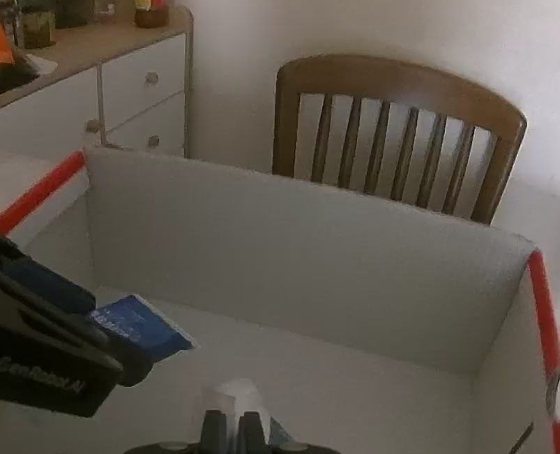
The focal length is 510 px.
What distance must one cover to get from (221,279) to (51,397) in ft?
0.690

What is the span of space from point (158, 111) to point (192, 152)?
0.649 ft

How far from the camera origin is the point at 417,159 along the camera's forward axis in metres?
0.983

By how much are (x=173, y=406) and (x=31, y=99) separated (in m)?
0.567

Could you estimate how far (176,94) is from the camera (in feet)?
3.516

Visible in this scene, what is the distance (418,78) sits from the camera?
2.922ft

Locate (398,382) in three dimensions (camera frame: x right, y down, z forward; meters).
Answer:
(0.076, 0.096, 0.312)

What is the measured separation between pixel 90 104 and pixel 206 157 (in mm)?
422

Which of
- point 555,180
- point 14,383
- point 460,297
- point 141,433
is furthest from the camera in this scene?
point 555,180

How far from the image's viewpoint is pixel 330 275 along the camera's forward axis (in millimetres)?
308

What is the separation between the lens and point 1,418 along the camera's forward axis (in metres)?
0.250

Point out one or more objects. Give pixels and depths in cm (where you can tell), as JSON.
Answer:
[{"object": "box", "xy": [314, 256], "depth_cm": 30.5}, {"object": "blue packet", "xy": [144, 329]}, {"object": "white sideboard", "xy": [134, 90], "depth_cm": 91.9}]

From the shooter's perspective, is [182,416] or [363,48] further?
[363,48]

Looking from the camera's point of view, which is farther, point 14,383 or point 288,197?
point 288,197

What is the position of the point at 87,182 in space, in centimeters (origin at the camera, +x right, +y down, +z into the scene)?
(-12.0, -3.1, 31.1)

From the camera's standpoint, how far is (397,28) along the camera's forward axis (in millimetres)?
913

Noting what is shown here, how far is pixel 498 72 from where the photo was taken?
884 millimetres

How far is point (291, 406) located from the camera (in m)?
0.289
